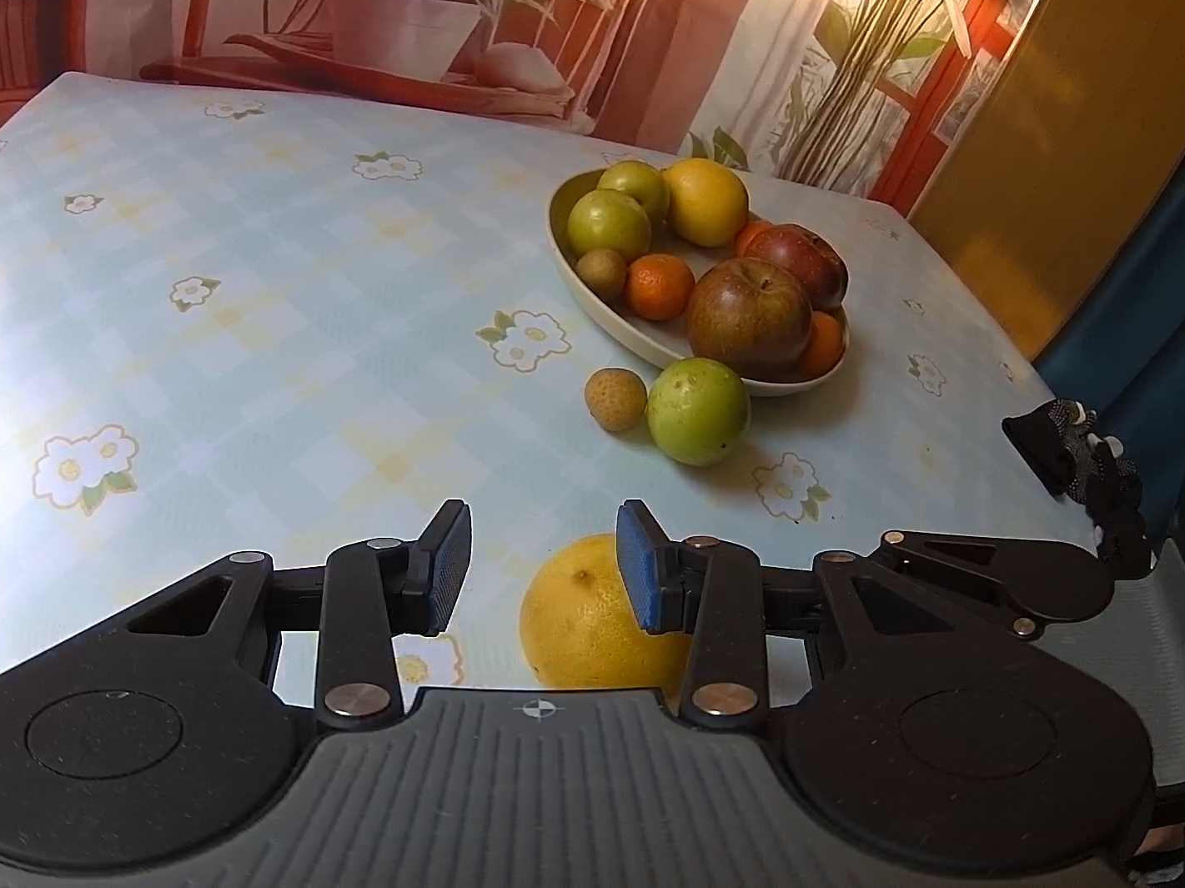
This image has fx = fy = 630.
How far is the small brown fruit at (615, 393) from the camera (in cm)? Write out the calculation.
Real size ≈ 2.8 cm
Edge pixels: (615, 368), (615, 433)
Apparent size = 433 - 368 = 65 px
Depth = focal length · real size / apparent size = 630 · 2.8 / 65 = 27.1 cm
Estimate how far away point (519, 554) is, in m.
0.218
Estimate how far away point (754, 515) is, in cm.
26.2
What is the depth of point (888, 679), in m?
0.057
